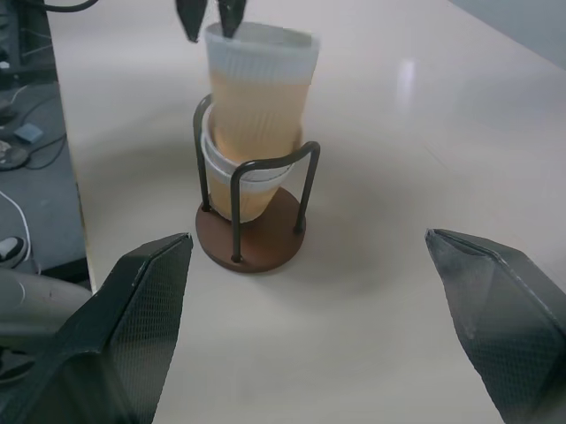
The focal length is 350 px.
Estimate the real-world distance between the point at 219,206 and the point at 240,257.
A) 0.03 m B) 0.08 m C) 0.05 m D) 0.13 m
C

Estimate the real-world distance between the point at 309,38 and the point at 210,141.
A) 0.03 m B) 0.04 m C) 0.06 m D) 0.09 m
D

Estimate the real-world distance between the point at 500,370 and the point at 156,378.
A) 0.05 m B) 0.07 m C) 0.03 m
B

